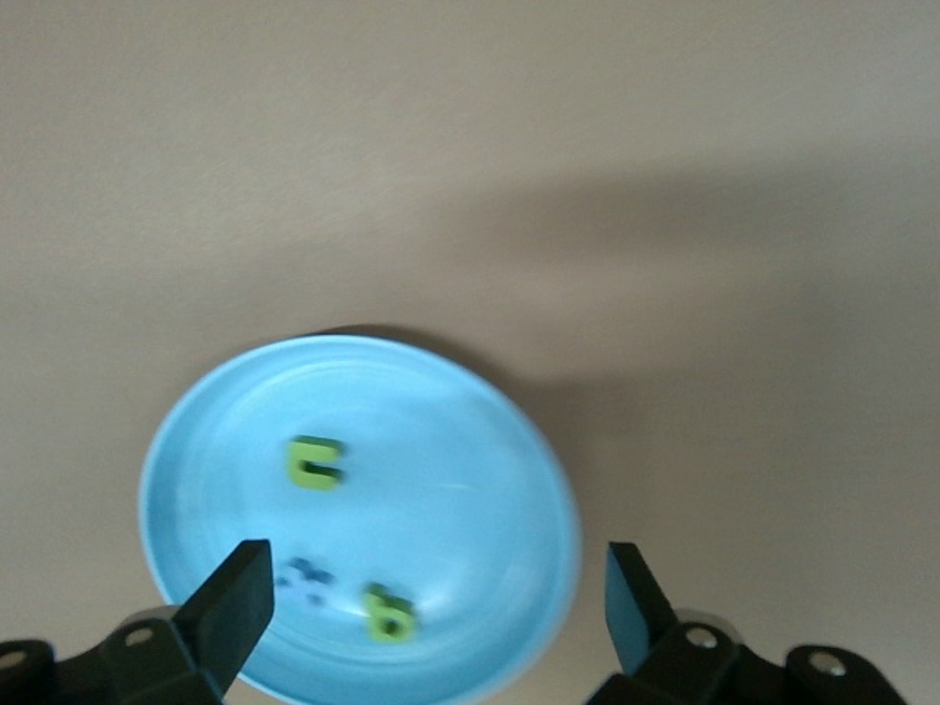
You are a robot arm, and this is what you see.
Relative to the camera, the small blue letter sits at a depth of 29 cm.
